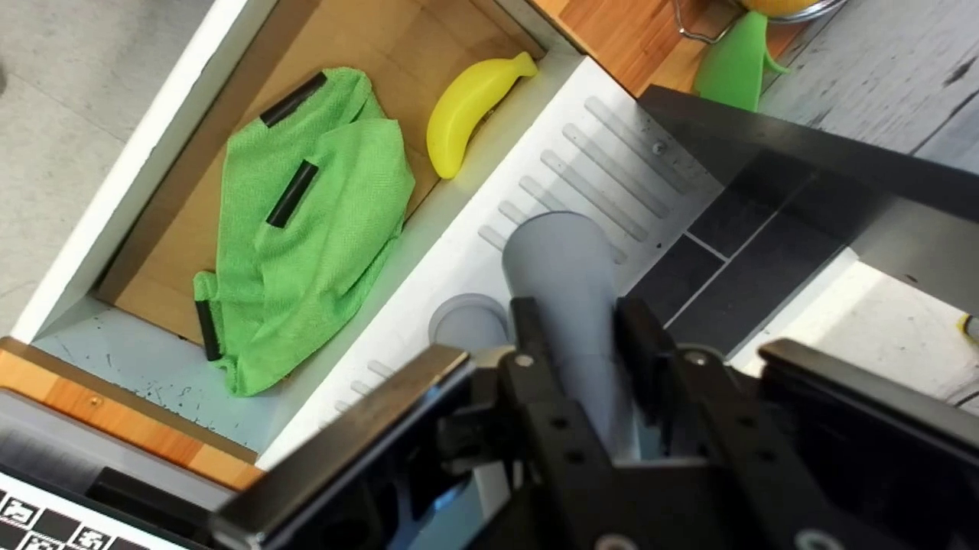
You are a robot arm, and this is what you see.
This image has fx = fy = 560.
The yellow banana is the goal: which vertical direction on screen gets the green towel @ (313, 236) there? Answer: up
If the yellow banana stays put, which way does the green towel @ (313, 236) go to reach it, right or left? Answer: right
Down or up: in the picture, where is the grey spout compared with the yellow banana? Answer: down
